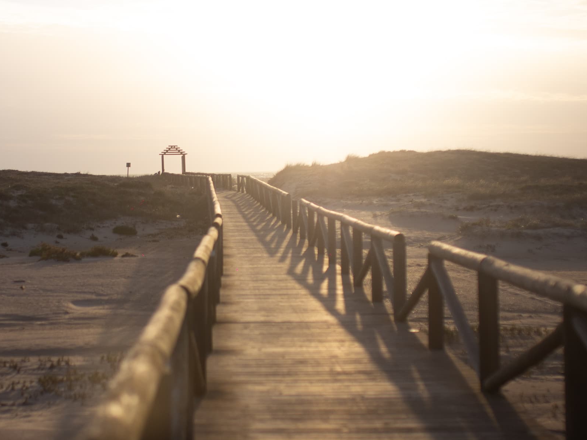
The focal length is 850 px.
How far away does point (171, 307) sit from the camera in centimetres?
396

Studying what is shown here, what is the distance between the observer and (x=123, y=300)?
1632 centimetres

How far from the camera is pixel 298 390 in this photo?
6.31 meters

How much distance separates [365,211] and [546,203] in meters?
6.72

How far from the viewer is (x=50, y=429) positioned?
24.5ft

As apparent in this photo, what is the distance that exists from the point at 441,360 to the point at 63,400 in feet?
12.7

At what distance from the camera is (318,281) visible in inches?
512

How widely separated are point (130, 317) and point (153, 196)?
3075 centimetres

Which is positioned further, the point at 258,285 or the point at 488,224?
the point at 488,224

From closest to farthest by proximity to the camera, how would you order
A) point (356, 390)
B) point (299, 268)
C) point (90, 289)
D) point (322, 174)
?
1. point (356, 390)
2. point (299, 268)
3. point (90, 289)
4. point (322, 174)

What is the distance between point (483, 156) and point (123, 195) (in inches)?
1194

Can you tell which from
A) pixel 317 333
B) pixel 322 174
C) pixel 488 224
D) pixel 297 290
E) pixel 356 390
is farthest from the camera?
pixel 322 174

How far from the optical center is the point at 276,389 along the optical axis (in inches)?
250

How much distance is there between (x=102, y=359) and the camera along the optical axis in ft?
35.0

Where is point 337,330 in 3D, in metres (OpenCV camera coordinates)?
(0.45, 1.15, 8.88)

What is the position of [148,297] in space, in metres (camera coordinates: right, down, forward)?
(-2.87, 1.53, 16.55)

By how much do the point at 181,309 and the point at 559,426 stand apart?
11.3ft

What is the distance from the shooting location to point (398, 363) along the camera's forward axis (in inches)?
286

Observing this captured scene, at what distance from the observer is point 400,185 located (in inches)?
1673

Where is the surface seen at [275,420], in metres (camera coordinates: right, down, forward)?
(-0.12, 1.31, 5.51)

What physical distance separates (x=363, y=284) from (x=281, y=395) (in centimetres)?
640

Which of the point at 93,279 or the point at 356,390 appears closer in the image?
the point at 356,390

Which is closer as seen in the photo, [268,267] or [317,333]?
[317,333]
